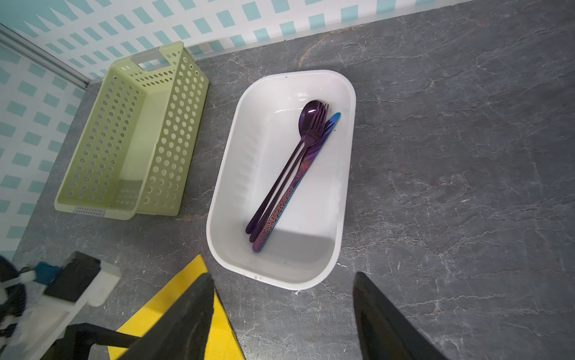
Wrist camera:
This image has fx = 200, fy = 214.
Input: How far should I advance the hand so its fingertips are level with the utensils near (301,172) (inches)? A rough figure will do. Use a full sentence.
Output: The gripper's remaining advance to be level with the utensils near (301,172) is 8 in.
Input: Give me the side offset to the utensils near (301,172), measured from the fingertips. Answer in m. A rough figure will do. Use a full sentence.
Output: To line the gripper up with the utensils near (301,172), it needs to move 0.03 m right.
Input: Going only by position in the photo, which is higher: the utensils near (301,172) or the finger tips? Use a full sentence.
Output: The utensils near (301,172) is higher in the photo.
